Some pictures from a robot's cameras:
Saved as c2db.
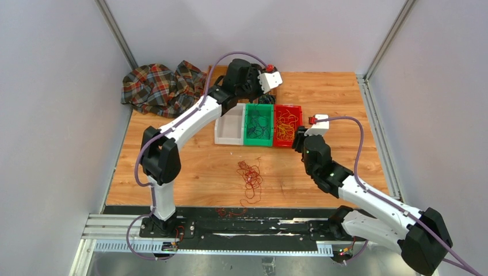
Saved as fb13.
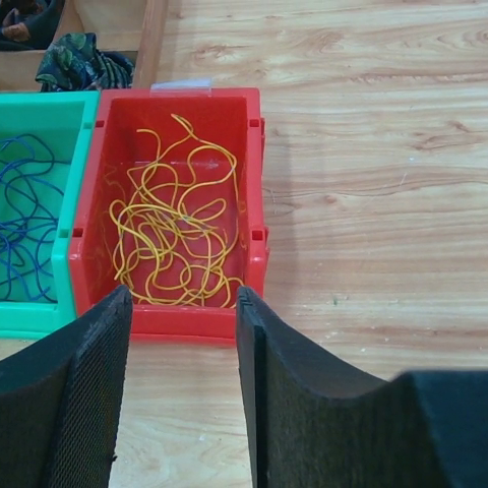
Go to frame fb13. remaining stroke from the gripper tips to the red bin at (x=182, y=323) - 6.2 cm
